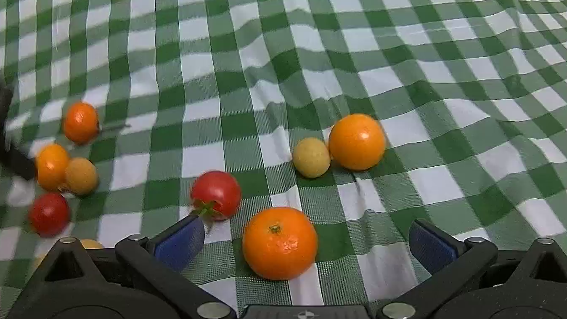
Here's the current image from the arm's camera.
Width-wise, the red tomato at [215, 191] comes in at 3.0 centimetres.
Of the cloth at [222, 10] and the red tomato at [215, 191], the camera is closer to the red tomato.
